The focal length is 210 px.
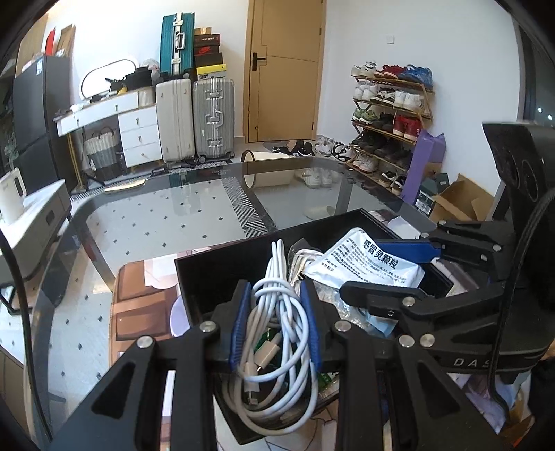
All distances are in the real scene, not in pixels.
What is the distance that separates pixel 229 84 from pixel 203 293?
1761mm

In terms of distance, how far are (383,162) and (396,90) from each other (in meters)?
0.630

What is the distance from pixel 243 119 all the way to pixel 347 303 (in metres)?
2.357

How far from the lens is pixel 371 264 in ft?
0.498

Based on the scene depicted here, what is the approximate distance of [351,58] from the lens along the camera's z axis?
1532 millimetres

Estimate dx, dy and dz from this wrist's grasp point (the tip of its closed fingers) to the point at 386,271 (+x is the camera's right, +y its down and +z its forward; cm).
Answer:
(8.5, -0.3, 1.6)

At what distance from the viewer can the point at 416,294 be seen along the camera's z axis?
0.094 metres

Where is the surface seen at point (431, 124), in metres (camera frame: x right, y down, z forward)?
(1.151, -0.788, 1.127)

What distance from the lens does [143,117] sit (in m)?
1.284

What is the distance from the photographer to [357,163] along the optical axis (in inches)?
69.44

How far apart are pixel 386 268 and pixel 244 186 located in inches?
13.13

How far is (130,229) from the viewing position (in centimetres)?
28.0

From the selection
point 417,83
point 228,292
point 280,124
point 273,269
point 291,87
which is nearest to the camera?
point 273,269

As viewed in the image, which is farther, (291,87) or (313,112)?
(313,112)

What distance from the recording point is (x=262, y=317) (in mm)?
105

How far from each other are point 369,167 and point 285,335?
1.852m

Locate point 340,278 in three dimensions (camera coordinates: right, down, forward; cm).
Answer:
(4.5, 3.4, 14.4)

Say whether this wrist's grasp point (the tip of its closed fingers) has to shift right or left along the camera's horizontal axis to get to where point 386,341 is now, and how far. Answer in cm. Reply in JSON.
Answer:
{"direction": "right", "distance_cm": 4.5}

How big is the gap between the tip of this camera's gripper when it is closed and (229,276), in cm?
4.5

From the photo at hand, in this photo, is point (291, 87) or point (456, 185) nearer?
point (456, 185)

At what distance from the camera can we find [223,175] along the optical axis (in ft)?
1.496

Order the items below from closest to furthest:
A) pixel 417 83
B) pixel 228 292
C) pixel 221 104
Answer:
1. pixel 228 292
2. pixel 417 83
3. pixel 221 104

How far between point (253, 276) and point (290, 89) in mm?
2481

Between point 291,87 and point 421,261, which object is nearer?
point 421,261

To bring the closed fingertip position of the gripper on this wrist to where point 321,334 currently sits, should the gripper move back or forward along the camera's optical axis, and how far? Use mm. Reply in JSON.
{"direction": "back", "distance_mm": 54}

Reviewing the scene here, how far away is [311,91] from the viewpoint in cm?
211.8

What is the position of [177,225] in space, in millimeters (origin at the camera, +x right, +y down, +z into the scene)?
(-147, -8, 295)
